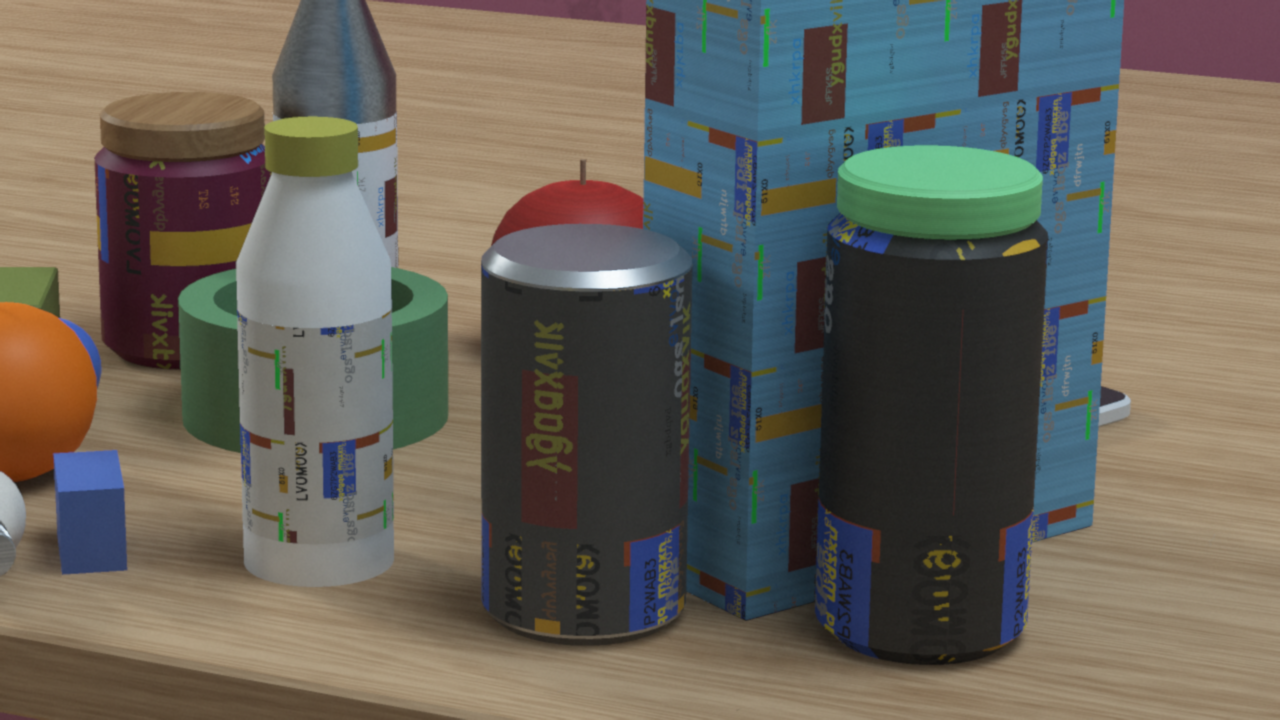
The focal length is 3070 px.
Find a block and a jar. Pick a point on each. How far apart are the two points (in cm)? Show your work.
Block: at (90, 512), depth ≈ 101.4 cm
Jar: at (930, 403), depth ≈ 92.3 cm
Difference across the image ≈ 27.2 cm
Depth difference = 101.4 − 92.3 = 9.1 cm
Total distance = √(difference across the image² + depth difference²) = √(27.2² + 9.1²) = 28.7 cm
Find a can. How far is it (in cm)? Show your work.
Pixel: (585, 432)
Edges: (587, 224), (587, 645)
Size in pixels = 645 − 224 = 421 px
Actual size ≈ 13.3 cm
Depth = focal length × actual size ÷ size in pixels = 3070 × 13.3 ÷ 421 = 97.0 cm
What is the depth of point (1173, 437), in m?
1.172
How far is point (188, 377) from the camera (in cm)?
115.3
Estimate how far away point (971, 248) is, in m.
0.912
